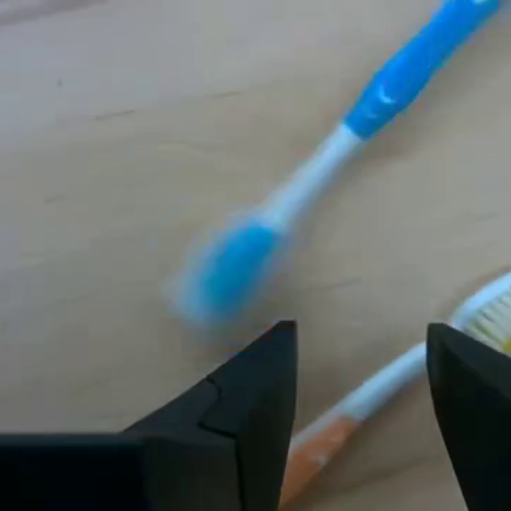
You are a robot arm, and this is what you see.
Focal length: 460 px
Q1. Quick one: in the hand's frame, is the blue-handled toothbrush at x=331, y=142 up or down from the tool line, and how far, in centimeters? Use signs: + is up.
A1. 4.2

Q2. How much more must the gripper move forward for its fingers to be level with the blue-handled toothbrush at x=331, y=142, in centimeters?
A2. 3.2

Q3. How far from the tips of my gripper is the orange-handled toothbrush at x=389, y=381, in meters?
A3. 0.016

